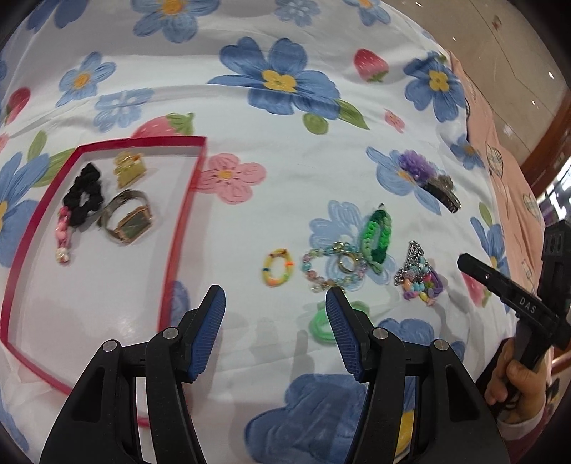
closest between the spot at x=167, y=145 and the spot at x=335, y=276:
spot at x=335, y=276
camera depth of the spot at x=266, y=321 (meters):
0.166
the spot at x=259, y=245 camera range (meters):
0.205
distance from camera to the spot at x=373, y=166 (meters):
0.316
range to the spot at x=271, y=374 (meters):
0.141
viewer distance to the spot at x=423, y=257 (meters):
0.242
